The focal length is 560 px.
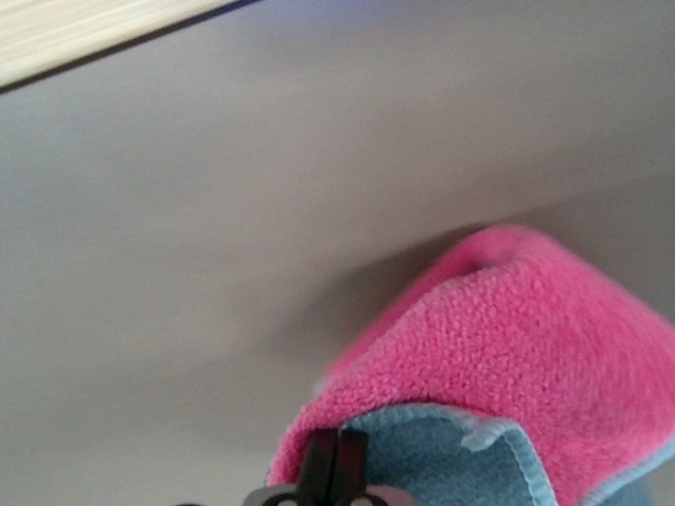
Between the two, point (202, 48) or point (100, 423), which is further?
point (100, 423)

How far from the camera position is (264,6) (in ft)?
0.488

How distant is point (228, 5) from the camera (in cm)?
14.8

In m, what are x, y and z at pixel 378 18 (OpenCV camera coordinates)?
(0.011, -0.063, 0.149)

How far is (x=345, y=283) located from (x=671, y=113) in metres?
0.113

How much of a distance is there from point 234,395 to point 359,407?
0.076 metres

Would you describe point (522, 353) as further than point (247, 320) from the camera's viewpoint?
No

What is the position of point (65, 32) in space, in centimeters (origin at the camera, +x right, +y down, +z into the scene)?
(-6.9, -5.6, 14.7)

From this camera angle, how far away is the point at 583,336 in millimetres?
158

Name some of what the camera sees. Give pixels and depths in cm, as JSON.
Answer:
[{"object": "cloth", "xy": [532, 348], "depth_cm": 15.7}]

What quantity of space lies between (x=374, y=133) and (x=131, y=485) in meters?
0.180

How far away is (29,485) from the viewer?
0.239 m

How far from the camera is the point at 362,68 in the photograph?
0.509 ft

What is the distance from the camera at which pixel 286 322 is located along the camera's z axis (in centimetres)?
19.7

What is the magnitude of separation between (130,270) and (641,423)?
0.553 feet

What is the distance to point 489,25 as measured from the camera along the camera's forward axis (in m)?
0.148

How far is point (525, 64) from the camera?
0.500ft

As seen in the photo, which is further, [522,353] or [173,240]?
[173,240]
